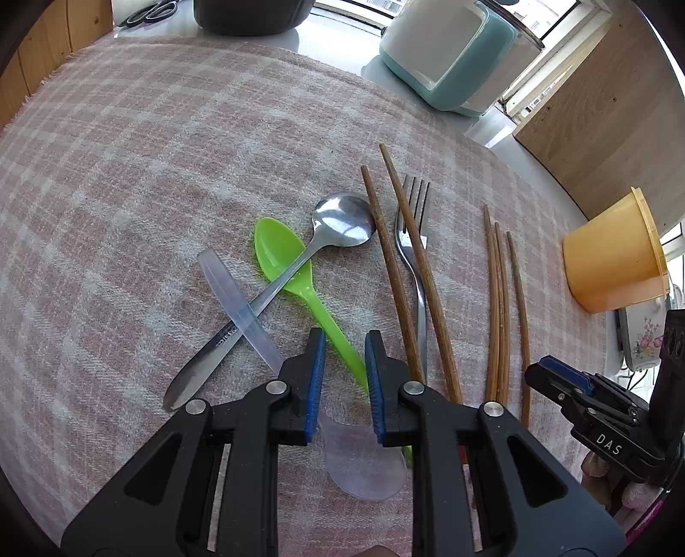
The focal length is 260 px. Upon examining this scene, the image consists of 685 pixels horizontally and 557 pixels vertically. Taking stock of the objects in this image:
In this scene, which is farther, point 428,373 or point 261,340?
point 428,373

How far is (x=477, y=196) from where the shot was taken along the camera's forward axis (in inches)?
8.20

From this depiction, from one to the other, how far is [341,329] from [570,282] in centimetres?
29.6

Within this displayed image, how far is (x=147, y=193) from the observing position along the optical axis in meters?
0.116

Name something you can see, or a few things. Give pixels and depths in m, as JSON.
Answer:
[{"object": "slim lime-green plastic spoon", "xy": [277, 243], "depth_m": 0.129}]

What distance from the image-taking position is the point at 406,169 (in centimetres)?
18.5

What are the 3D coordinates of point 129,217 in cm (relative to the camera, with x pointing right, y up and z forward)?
(-11.8, 2.9, 10.8)

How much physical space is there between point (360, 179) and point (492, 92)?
0.226m

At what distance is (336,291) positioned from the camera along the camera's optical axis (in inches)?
5.40

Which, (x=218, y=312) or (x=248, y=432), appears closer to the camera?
(x=248, y=432)

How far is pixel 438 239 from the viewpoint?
0.174m

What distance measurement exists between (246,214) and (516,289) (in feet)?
0.697

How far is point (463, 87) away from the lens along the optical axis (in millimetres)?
178

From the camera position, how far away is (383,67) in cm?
24.6

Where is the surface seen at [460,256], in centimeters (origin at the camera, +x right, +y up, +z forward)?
(8.4, 1.1, 17.6)

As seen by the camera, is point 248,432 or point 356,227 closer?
point 248,432

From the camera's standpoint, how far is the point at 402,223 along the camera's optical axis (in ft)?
0.538

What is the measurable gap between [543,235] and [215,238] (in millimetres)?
323
